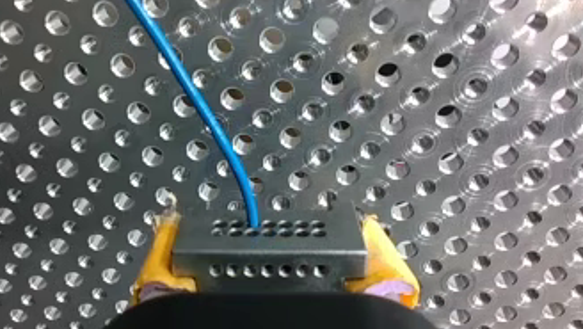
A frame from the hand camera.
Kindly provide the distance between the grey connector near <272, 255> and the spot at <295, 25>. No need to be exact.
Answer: 11 cm
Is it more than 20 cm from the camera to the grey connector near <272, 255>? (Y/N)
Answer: N
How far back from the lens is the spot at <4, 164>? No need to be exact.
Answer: 23 cm
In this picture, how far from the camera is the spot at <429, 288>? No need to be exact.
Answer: 25 cm
